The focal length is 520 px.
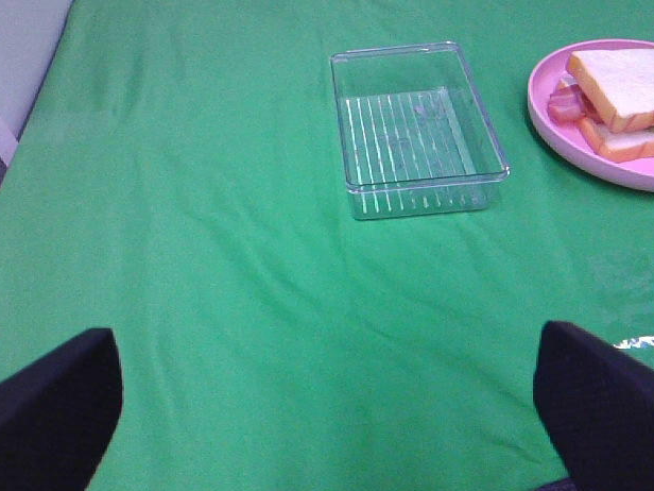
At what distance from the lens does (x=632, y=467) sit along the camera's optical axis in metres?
0.090

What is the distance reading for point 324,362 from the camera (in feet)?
1.259

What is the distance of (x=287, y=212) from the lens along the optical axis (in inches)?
18.52

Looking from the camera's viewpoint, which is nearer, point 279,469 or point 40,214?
point 279,469

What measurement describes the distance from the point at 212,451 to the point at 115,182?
277 millimetres

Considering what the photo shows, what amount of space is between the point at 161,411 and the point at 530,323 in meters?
0.272

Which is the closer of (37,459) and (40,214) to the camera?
(37,459)

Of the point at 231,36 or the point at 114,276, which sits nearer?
the point at 114,276

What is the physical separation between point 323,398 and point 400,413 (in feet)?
0.176

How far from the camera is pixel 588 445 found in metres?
0.103

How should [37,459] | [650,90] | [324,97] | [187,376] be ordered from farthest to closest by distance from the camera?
[324,97] → [650,90] → [187,376] → [37,459]

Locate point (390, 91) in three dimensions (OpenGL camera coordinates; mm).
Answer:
(69, 167, -566)

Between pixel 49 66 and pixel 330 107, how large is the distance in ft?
1.155

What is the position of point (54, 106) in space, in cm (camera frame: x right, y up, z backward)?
(-29.9, 15.2, -57.5)

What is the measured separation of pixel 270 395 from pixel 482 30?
1.644 feet

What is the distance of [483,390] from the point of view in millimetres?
367

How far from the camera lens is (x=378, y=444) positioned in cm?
34.9

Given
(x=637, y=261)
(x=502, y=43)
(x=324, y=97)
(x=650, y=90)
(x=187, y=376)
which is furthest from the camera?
(x=502, y=43)

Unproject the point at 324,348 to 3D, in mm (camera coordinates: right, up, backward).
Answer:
(-2, -75, -390)

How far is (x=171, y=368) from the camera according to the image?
386mm

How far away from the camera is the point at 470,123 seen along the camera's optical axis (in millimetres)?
510

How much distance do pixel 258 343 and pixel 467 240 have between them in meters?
0.193

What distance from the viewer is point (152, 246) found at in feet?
1.491
